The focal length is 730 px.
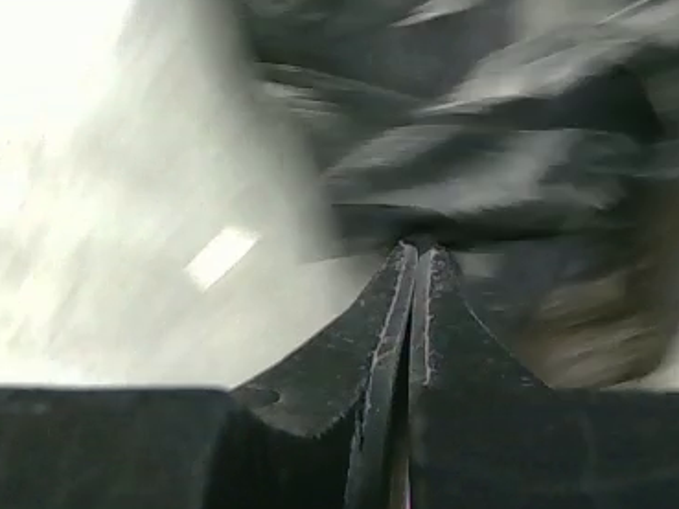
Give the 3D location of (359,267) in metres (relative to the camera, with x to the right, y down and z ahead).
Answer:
(0.006, 0.004, 0.217)

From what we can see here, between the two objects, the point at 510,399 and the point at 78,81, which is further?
the point at 78,81

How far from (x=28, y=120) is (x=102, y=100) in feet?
0.063

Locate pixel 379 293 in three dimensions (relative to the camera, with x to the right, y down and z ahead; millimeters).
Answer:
(7, 6, 118)

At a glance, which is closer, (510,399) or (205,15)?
(510,399)

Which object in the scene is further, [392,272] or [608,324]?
[608,324]

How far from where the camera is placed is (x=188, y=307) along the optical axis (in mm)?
214

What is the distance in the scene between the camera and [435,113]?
208mm

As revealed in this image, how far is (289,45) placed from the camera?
0.678ft

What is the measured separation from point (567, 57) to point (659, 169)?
0.045 m

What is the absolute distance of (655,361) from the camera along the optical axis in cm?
22.9

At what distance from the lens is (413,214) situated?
20.9 centimetres

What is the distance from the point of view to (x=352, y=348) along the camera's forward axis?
0.095m

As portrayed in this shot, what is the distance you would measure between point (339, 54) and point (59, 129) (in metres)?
0.079

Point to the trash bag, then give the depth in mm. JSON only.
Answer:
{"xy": [468, 90], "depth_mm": 209}

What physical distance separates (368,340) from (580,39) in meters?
0.153

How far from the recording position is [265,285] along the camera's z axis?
21.6 cm

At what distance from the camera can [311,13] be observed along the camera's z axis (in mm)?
205
